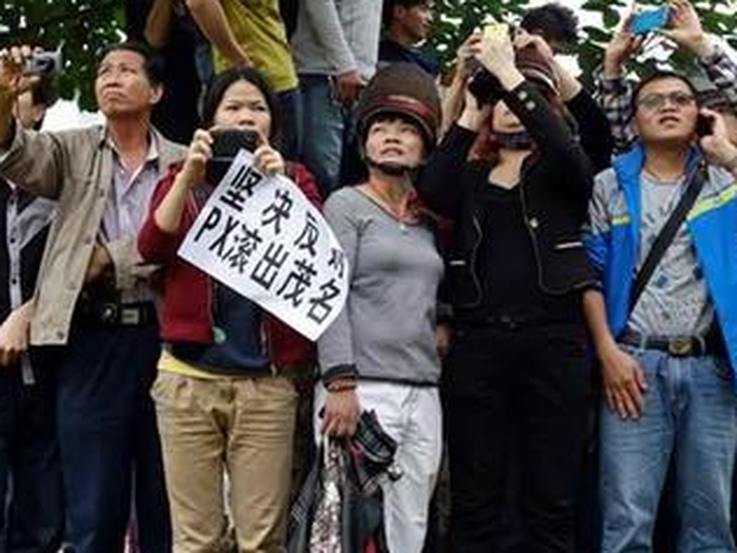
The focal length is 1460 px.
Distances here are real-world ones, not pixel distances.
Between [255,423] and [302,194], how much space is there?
0.82 m

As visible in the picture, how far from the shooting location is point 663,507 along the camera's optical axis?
19.1 feet

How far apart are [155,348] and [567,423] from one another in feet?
4.93

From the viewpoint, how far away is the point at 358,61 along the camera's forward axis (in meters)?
6.59

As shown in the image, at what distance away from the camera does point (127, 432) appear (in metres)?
5.21

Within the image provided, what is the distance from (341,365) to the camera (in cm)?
505

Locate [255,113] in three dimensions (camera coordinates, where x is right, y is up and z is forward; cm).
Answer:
(-41, 59, 530)

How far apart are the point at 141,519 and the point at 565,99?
2407mm

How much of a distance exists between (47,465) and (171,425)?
704mm

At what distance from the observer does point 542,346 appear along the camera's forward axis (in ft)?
17.2

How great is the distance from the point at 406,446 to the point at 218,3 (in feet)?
6.57

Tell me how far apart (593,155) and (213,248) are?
1.92 m

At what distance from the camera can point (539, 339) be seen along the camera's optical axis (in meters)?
5.24

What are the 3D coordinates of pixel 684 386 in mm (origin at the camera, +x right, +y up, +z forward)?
(1147, -397, 5398)

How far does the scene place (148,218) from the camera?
5.09 meters

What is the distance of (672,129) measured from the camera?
5605 millimetres

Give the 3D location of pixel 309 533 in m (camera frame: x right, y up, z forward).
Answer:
(-0.20, -0.87, 5.02)

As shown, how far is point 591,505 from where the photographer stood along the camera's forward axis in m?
6.13
